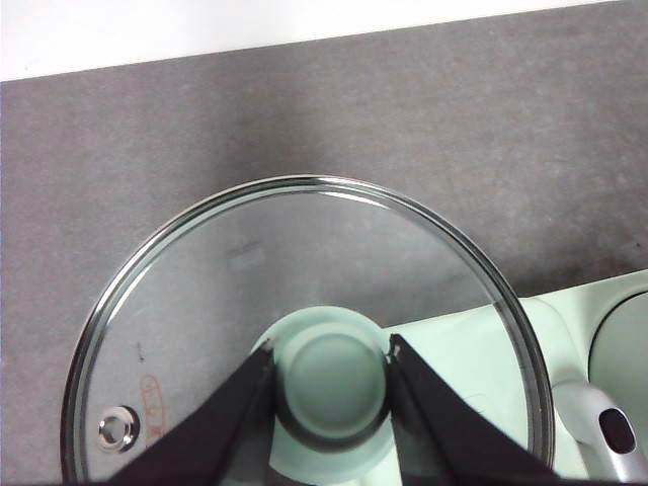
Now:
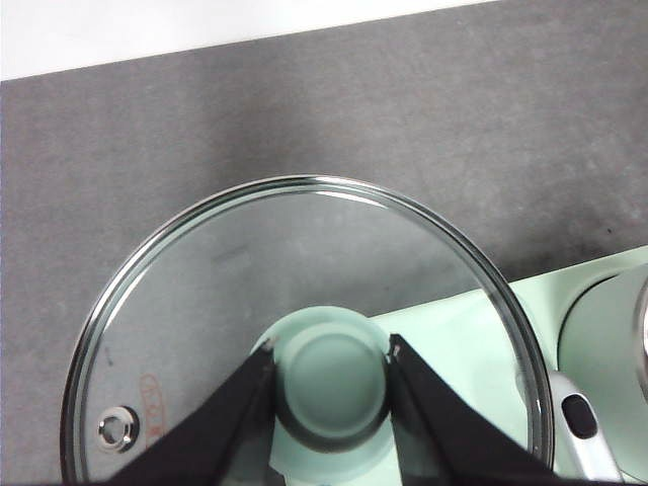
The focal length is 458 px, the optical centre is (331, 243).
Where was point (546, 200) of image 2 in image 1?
[575, 213]
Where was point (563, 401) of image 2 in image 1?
[600, 415]
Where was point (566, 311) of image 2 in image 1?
[597, 326]
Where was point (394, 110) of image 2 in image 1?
[425, 118]
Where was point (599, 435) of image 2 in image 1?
[637, 451]
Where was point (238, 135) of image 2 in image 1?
[270, 137]
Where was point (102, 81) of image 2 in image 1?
[138, 80]
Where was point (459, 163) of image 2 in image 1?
[489, 172]
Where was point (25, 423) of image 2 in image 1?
[55, 416]
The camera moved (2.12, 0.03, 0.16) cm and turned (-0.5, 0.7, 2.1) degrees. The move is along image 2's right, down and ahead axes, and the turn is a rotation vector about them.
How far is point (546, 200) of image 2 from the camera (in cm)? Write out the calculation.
Same point in image 1: (575, 213)
Lens distortion: small
Without the rotation = (575, 213) rotated by (0.5, -0.7, -2.1) degrees = (567, 200)
Parallax in x = 567 - 546 = 21 px
Pixels from centre = 567 - 331 = 236 px
Depth = (focal length · move right - pixels from centre · move ahead) / parallax = (458 · 2.12 - 236 · 0.16) / 21 = (970.96 - 37.76) / 21 = 933.2 / 21 = 44.4 cm
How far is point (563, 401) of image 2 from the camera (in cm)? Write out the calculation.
Same point in image 1: (600, 415)
Lens distortion: small
Without the rotation = (600, 415) rotated by (0.5, -0.7, -2.1) degrees = (598, 399)
Parallax in x = 598 - 563 = 35 px
Pixels from centre = 598 - 331 = 267 px
Depth = (focal length · move right - pixels from centre · move ahead) / parallax = (458 · 2.12 - 267 · 0.16) / 35 = (970.96 - 42.72) / 35 = 928.24 / 35 = 26.5 cm
